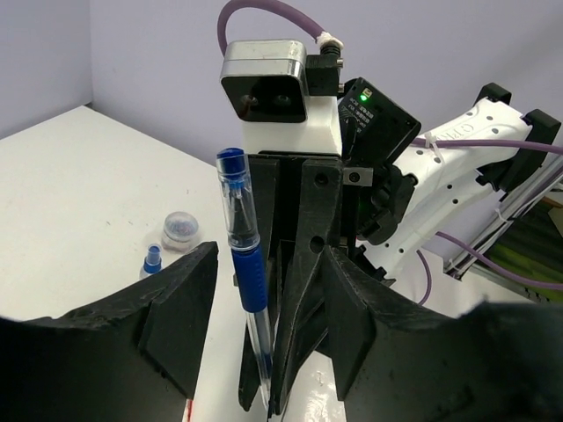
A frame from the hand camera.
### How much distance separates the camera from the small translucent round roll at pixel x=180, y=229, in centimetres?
59.6 centimetres

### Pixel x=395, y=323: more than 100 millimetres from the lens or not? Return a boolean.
false

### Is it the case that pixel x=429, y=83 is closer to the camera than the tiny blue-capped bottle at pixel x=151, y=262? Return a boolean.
false

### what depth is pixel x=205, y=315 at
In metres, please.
0.129 metres

